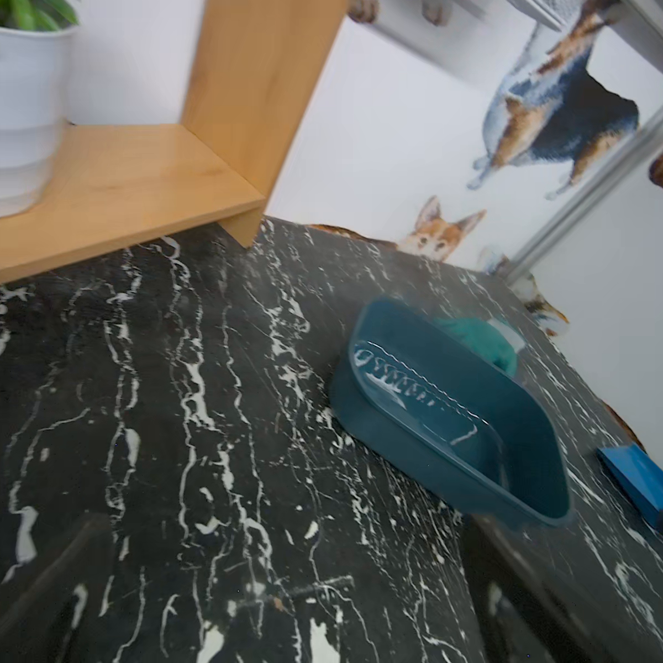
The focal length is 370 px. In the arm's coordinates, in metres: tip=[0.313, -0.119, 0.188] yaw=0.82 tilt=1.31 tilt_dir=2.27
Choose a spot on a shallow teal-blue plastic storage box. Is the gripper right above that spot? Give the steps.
Shallow teal-blue plastic storage box: pixel (424, 401)
Spot straight below the gripper: (156, 645)
Gap right in the picture ~ 0.247 m
Gap up in the picture ~ 0.217 m
Picture right, in the arm's axes = (cos(yaw), sin(yaw)) = (cos(0.82), sin(0.82)) = (0.682, 0.731)
Picture up, in the arm's axes = (-sin(yaw), cos(yaw)) = (-0.731, 0.682)
Move = gap right * picture right + gap up * picture up = 0.247 * (0.682, 0.731) + 0.217 * (-0.731, 0.682) = (0.010, 0.329) m
New position = tip + move = (0.313, -0.119) + (0.010, 0.329) = (0.323, 0.210) m
Length of the move = sqrt(0.010**2 + 0.329**2) = 0.329 m
Lined up (within 0.02 m)? 0.329 >= 0.02, so no
